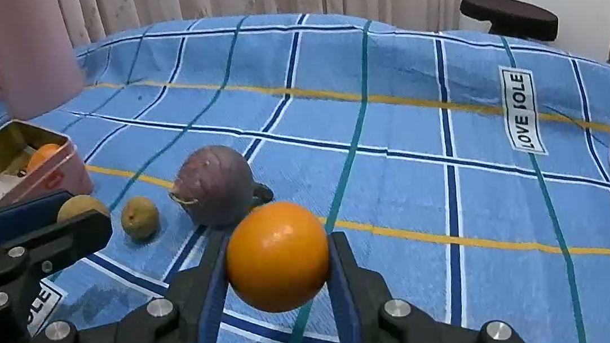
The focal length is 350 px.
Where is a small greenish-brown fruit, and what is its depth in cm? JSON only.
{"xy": [140, 213], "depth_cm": 20.4}
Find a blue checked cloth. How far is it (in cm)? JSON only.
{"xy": [378, 127], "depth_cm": 28.4}
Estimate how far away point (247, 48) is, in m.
0.39
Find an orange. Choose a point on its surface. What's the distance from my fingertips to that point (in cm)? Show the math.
Where the fingertips would meet: pixel (277, 247), depth ≈ 12.9 cm
Orange: pixel (278, 261), depth ≈ 10.1 cm
Forward = object depth − fingertip depth = 10.1 − 12.9 = -2.8 cm
Right of the fingertips ≈ 0.0 cm
Down from the fingertips ≈ -0.3 cm
Straight-line distance = √(forward² + right² + down²) = √((-2.8)² + 0.0² + (-0.3)²) = 2.8 cm
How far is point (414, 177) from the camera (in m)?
0.23
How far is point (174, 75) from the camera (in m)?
0.41
